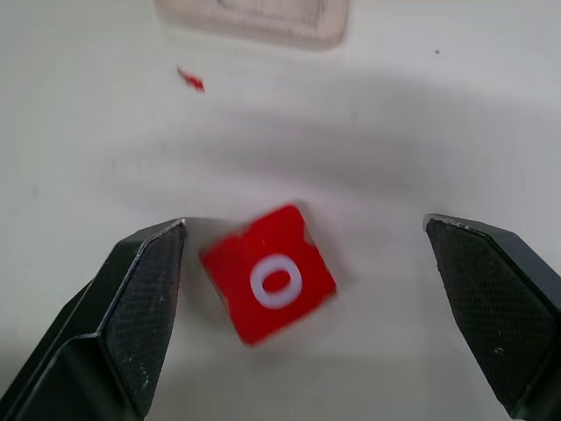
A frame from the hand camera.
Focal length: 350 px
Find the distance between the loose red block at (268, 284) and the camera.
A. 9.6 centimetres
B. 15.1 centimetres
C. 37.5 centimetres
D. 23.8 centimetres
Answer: A
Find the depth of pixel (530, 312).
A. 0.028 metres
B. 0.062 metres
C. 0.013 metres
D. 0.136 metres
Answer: B
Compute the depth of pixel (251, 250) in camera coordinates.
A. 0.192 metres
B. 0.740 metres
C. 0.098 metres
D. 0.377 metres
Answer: C
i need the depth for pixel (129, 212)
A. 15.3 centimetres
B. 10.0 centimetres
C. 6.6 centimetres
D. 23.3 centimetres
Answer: B
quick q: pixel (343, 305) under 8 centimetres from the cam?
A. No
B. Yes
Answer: A
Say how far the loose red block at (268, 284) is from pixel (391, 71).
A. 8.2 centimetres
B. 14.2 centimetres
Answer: A
